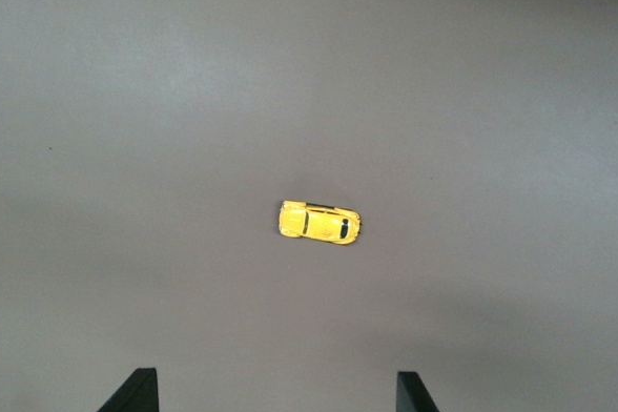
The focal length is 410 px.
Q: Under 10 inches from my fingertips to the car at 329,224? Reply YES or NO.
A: NO
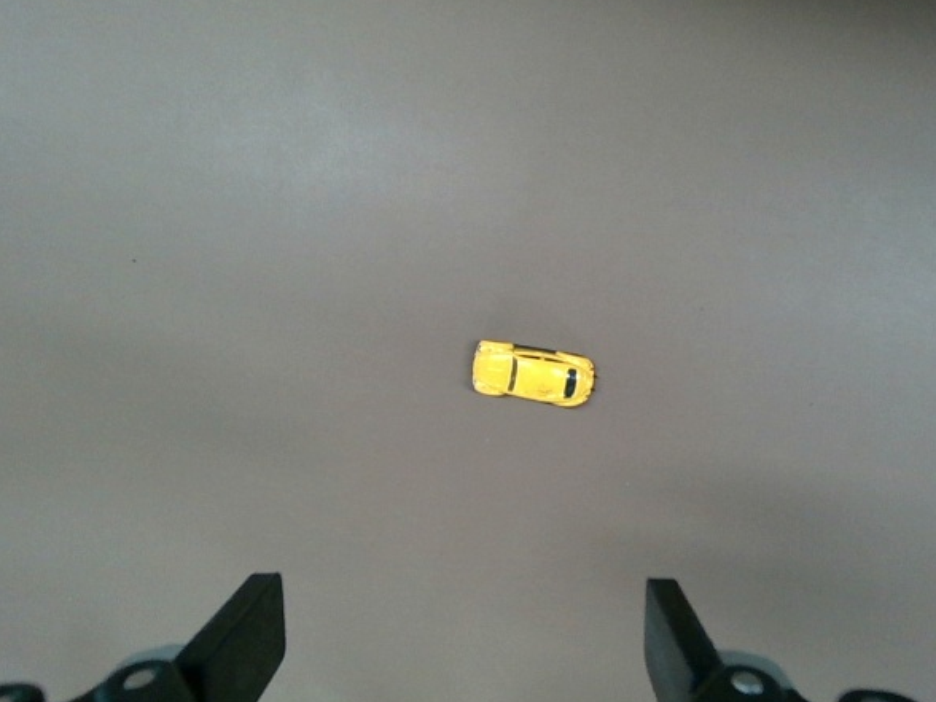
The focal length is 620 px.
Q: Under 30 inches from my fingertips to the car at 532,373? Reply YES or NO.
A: YES
